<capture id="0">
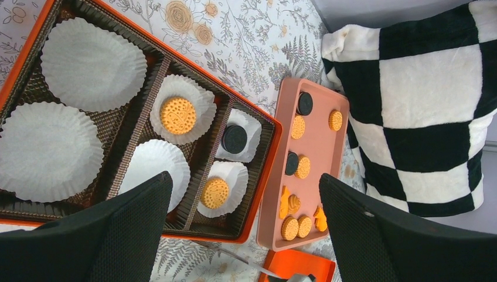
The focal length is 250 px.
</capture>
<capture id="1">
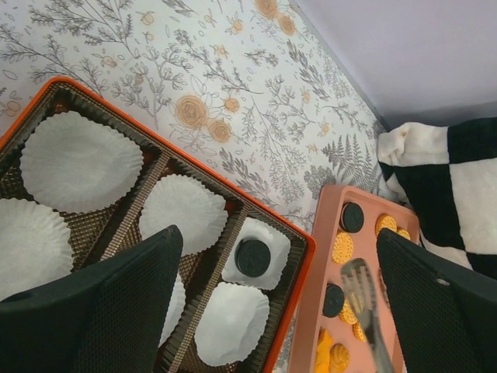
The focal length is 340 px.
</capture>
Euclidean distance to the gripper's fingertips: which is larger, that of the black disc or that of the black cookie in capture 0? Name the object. the black disc
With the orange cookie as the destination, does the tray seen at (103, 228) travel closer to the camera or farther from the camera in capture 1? farther
